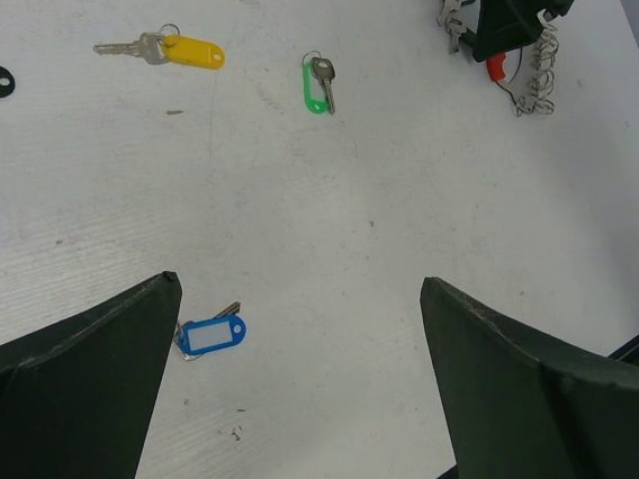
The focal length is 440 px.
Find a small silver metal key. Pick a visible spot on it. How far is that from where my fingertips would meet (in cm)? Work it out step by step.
Where the fingertips would meet: at (297, 285), depth ≈ 14.9 cm
Small silver metal key: at (146, 48), depth ≈ 33.1 cm
Ahead = object depth − fingertip depth = 33.1 − 14.9 = 18.2 cm
Right of the fingertips ≈ -12.0 cm
Down from the fingertips ≈ -15.7 cm
Distance = √(ahead² + right² + down²) = √(18.2² + (-12.0)² + (-15.7)²) = 26.9 cm
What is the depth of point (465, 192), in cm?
44.5
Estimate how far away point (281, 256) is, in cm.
34.6
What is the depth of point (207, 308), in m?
0.314
